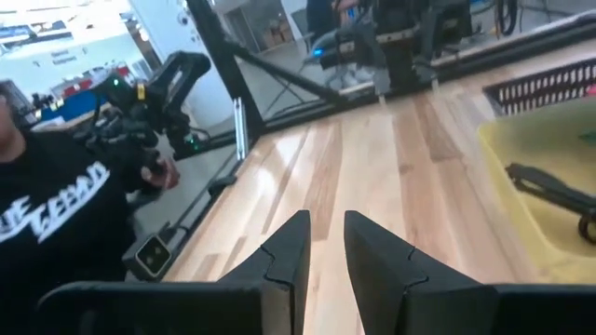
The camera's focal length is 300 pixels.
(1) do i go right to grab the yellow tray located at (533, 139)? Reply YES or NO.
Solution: YES
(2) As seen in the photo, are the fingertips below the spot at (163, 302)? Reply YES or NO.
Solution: NO
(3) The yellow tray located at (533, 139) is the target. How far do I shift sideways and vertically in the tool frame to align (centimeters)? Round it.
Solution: Right by 23 cm, down by 2 cm
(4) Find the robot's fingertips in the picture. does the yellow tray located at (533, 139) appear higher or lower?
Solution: Higher
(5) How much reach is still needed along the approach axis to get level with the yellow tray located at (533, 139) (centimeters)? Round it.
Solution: Around 20 cm
